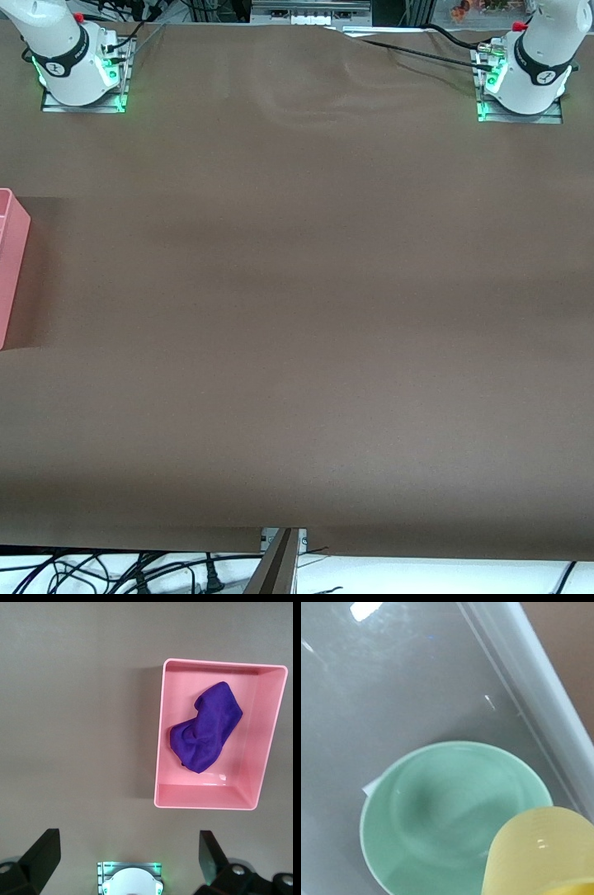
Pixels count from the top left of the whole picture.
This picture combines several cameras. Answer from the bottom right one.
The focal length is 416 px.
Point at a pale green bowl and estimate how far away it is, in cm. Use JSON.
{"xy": [433, 826], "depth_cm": 30.5}
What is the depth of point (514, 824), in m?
0.209
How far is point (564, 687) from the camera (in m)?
0.284
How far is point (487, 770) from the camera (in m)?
0.293
